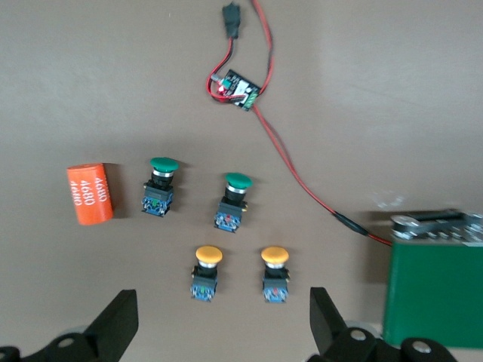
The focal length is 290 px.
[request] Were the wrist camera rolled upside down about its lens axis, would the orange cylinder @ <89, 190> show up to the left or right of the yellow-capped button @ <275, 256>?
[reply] right
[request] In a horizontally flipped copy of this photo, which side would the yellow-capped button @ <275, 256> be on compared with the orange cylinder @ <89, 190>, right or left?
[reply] left
